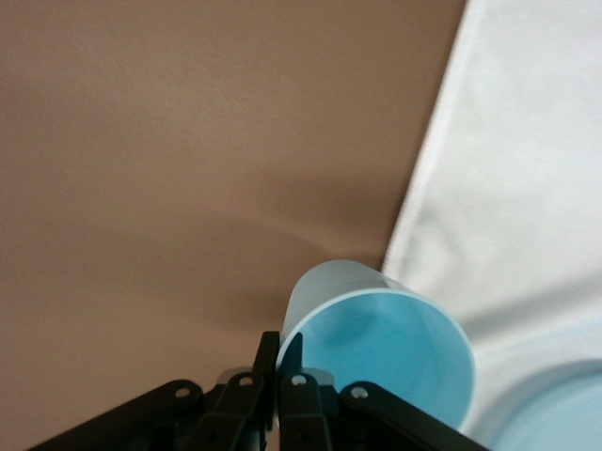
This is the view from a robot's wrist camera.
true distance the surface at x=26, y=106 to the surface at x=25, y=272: 4.2 in
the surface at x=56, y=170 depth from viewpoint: 9.0 in
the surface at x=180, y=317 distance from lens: 9.8 in
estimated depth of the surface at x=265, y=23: 8.4 in
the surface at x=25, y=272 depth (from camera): 9.5 in
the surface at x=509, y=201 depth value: 9.2 in
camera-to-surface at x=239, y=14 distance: 8.3 in
